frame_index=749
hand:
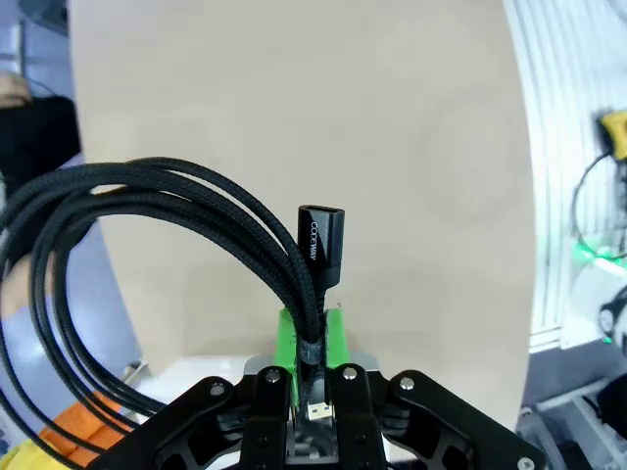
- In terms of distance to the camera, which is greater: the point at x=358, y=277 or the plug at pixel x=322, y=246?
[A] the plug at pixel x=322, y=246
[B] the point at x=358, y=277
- [B] the point at x=358, y=277
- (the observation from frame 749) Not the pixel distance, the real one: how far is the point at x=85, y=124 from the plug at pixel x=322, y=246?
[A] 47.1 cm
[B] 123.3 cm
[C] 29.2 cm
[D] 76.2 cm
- [A] 47.1 cm
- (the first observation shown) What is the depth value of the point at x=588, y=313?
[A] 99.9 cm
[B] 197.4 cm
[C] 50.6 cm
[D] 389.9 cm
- [C] 50.6 cm
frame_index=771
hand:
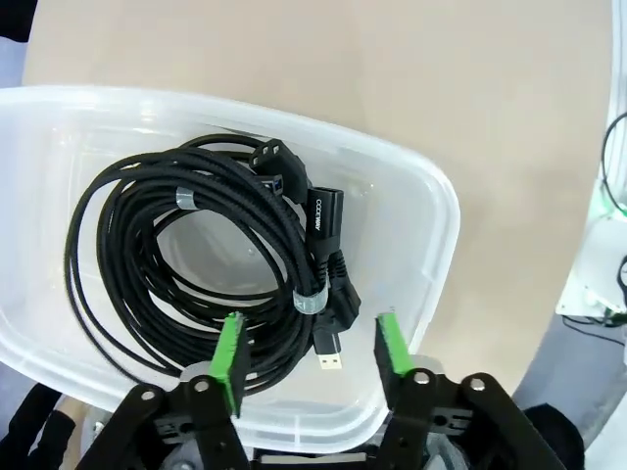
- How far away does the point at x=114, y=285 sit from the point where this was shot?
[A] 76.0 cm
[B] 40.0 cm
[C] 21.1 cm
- [C] 21.1 cm
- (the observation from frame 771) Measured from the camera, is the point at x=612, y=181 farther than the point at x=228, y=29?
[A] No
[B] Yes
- [B] Yes
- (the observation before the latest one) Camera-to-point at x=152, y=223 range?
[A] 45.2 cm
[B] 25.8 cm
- [A] 45.2 cm
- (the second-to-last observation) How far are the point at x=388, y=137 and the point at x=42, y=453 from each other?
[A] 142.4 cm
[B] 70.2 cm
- [A] 142.4 cm
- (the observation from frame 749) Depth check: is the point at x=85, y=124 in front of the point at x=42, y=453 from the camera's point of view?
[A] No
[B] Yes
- [B] Yes
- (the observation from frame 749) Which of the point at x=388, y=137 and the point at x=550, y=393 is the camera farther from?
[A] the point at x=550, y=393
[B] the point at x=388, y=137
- [A] the point at x=550, y=393
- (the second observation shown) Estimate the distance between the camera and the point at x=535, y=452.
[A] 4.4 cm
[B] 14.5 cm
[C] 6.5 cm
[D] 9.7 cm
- [C] 6.5 cm
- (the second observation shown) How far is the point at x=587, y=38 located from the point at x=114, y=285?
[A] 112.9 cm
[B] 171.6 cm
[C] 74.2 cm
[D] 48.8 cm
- [D] 48.8 cm
